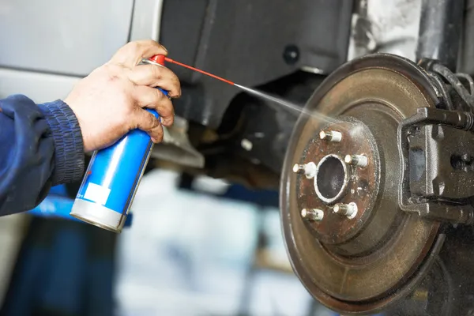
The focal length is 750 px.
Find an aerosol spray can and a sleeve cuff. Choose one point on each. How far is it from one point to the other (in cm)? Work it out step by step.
Aerosol spray can: at (115, 177), depth ≈ 89.9 cm
Sleeve cuff: at (65, 141), depth ≈ 85.9 cm
Gap in the image plane ≈ 6.6 cm
Depth gap = 89.9 − 85.9 = 4.0 cm
Distance = √(gap in the image plane² + depth gap²) = √(6.6² + 4.0²) = 7.7 cm
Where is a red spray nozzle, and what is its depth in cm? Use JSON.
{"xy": [167, 59], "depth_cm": 96.1}
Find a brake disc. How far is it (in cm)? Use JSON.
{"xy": [356, 189], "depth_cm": 85.6}
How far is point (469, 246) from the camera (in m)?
0.82
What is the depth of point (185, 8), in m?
1.14
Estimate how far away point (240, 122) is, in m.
1.37
